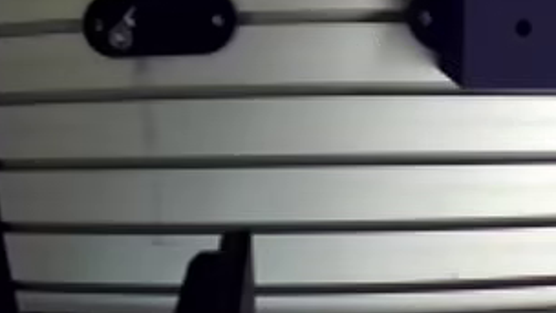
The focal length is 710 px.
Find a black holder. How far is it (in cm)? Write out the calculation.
Pixel: (181, 19)
Opposite edges: (82, 26), (238, 18)
Span in the image = sqrt((238 - 82)^2 + (26 - 18)^2) = 156 px
True span ≈ 10.6 cm
Distance from the camera = focal length * true span / span in the image = 710 * 10.6 / 156 = 48.2 cm
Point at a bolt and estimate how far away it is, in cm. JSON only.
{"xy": [119, 33], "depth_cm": 42.0}
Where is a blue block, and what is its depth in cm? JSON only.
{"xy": [516, 50], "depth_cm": 40.1}
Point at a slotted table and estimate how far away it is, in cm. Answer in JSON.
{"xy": [445, 187], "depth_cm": 50.0}
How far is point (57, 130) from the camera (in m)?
0.488
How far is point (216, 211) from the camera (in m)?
0.505
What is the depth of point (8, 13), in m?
0.463
